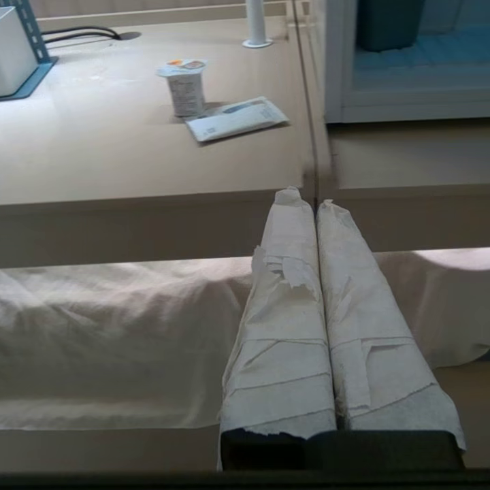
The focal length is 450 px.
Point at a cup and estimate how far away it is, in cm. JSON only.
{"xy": [185, 84], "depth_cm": 58.8}
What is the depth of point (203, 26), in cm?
95.4
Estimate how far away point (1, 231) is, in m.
0.505
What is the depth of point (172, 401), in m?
0.826
